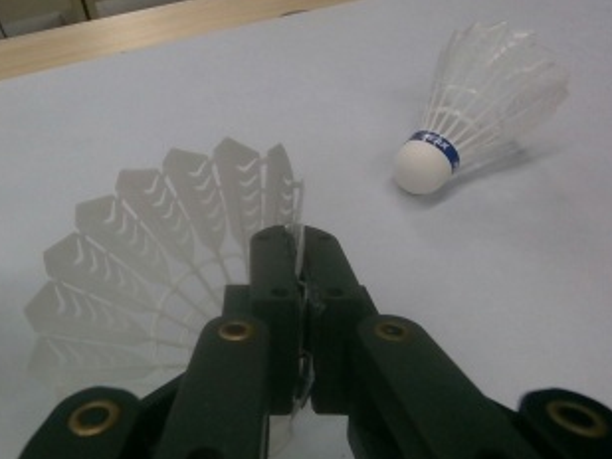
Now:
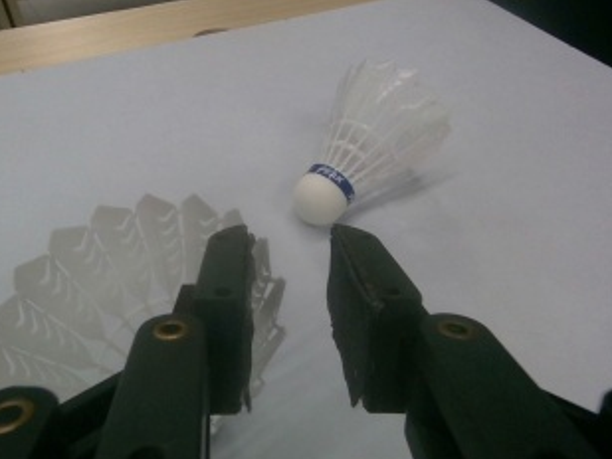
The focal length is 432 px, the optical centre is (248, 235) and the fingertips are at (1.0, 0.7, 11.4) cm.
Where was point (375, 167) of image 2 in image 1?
[483, 133]
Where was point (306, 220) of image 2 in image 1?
[406, 189]
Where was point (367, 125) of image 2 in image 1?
[475, 90]
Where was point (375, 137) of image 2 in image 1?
[484, 102]
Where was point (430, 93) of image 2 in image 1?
[549, 55]
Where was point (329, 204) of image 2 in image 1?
[432, 172]
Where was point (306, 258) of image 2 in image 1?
[405, 227]
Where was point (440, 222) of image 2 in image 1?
[548, 194]
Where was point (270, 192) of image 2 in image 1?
[366, 163]
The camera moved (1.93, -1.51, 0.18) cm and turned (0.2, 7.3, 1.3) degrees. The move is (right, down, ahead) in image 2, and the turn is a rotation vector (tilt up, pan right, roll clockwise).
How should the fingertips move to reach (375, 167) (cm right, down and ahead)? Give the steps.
Same point in image 1: (483, 133)
Lens distortion: small
Without the rotation = (483, 133) rotated by (-0.2, -7.3, -1.3) degrees = (414, 136)
Shift in x = 414 - 375 = 39 px
Pixels from centre = 414 - 248 = 166 px
Depth = (focal length * move right - pixels from centre * move ahead) / shift = (432 * 1.93 - 166 * 0.18) / 39 = (833.76 - 29.88) / 39 = 803.88 / 39 = 20.6 cm
Right of the camera = (x - centre x) * depth / focal length = (375 - 248) * 20.6 / 432 = 6.1 cm
Down from the camera = (y - centre y) * depth / focal length = (167 - 235) * 20.6 / 432 = -3.2 cm
From the fingertips = (right, down, depth) - fingertips = (6.1, -3.2, 20.6) - (1.0, 0.7, 11.4) = (5.1, -3.9, 9.2) cm
Would closing now pinch that exact spot? no
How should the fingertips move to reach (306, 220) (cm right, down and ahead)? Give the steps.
Same point in image 1: (406, 189)
Lens distortion: small
Without the rotation = (406, 189) rotated by (-0.2, -7.3, -1.3) degrees = (345, 189)
Shift in x = 345 - 306 = 39 px
Pixels from centre = 345 - 248 = 97 px
Depth = (focal length * move right - pixels from centre * move ahead) / shift = (432 * 1.93 - 97 * 0.18) / 39 = (833.76 - 17.46) / 39 = 816.3 / 39 = 20.9 cm
Right of the camera = (x - centre x) * depth / focal length = (306 - 248) * 20.9 / 432 = 2.8 cm
Down from the camera = (y - centre y) * depth / focal length = (220 - 235) * 20.9 / 432 = -0.7 cm
From the fingertips = (right, down, depth) - fingertips = (2.8, -0.7, 20.9) - (1.0, 0.7, 11.4) = (1.8, -1.4, 9.5) cm
Would closing now pinch that exact spot? no
